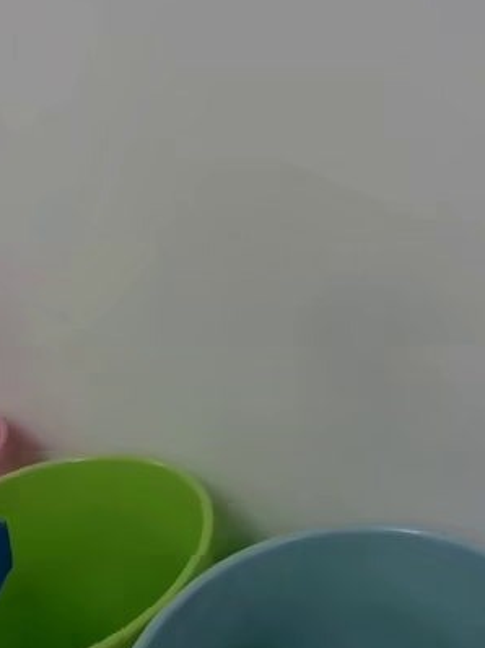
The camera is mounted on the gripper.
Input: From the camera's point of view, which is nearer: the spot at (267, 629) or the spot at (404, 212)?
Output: spot at (404, 212)
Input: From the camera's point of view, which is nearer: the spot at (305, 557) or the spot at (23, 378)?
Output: spot at (305, 557)
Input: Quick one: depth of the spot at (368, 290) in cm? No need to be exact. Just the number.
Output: 25
